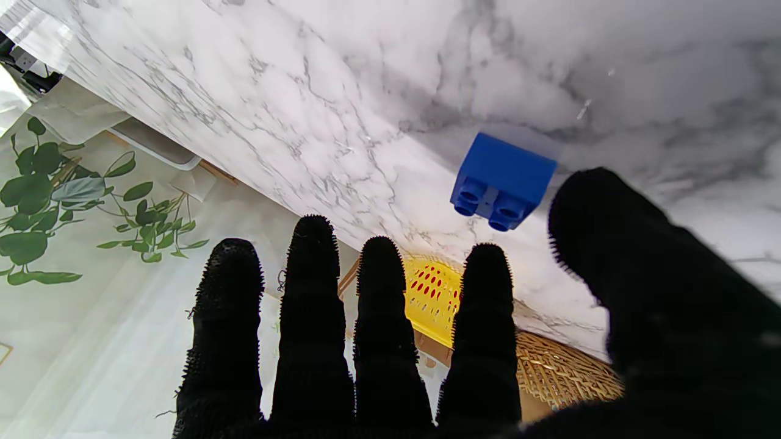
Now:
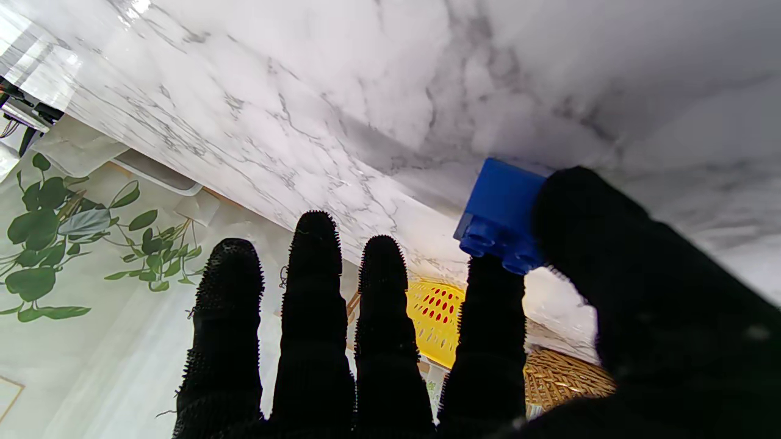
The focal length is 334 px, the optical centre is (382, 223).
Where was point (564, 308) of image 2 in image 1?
[542, 280]
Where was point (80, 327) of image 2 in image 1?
[70, 293]
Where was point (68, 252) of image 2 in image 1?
[61, 219]
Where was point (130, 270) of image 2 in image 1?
[123, 240]
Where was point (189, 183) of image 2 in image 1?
[187, 157]
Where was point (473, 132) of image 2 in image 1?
[473, 94]
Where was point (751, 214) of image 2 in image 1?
[688, 168]
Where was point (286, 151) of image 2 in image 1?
[299, 117]
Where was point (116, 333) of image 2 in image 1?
[107, 300]
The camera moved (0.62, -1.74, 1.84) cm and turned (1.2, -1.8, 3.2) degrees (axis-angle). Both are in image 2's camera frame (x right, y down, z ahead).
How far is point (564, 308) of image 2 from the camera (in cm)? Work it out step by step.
Match in image 1: (542, 280)
Lens distortion: small
Corrected for the turn = (542, 280) rotated by (-1.2, 1.8, -3.2) degrees = (559, 279)
Shift in y = 279 - 308 = -29 px
Pixels from centre = 279 - 223 = 56 px
Depth = (focal length * move down - pixels from centre * move ahead) / shift = (334 * (-1.74) - 56 * 1.84) / (-29) = (-581.16 - 103.04) / (-29) = -684.2 / (-29) = 23.6 cm
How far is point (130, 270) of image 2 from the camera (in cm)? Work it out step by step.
Match in image 1: (123, 240)
Lens distortion: small
Corrected for the turn = (123, 240) rotated by (-1.2, 1.8, -3.2) degrees = (140, 260)
Shift in x = 140 - 130 = 10 px
Pixels from centre = 140 - 382 = -242 px
Depth = (focal length * move right - pixels from centre * move ahead) / shift = (334 * 0.62 - (-242) * 1.84) / 10 = (207.08 - (-445.28)) / 10 = 652.36 / 10 = 65.2 cm
